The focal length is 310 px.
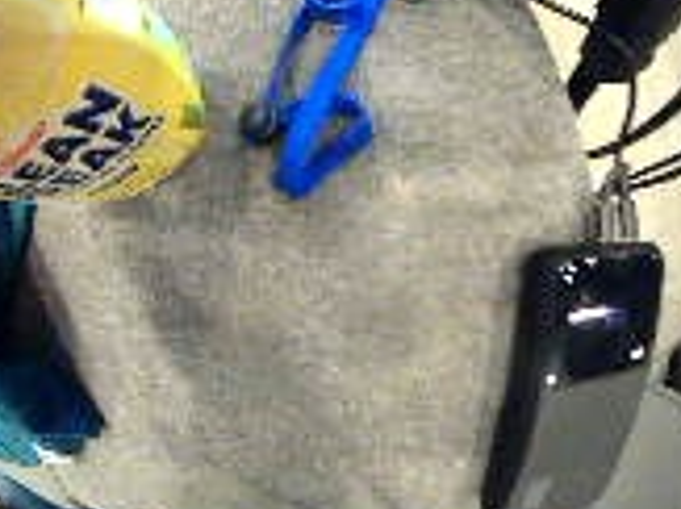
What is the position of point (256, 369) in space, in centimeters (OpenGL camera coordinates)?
(-3.8, -5.5, -14.4)

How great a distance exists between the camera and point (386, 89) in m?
0.125

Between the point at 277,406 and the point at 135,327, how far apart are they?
3.24 inches

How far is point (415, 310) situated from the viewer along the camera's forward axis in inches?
5.34

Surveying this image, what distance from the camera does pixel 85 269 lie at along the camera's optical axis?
0.475ft

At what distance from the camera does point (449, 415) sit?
14.1cm

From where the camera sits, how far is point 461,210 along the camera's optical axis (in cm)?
12.9

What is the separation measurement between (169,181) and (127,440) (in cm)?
16.2

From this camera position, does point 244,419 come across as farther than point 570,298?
Yes

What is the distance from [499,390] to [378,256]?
87 millimetres

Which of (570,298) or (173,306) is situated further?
(173,306)

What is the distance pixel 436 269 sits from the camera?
0.133 meters

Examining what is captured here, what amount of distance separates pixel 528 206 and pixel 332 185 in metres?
0.087

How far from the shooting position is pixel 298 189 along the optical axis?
119mm

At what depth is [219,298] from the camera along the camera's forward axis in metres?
0.141

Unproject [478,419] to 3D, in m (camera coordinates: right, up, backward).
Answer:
(0.065, -0.081, -0.140)

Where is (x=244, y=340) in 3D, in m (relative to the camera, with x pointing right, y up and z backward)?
(-0.043, -0.041, -0.142)

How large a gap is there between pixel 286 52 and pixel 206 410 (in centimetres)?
17.9

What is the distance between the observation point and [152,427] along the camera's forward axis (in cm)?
15.4

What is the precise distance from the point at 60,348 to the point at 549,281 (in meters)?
0.260
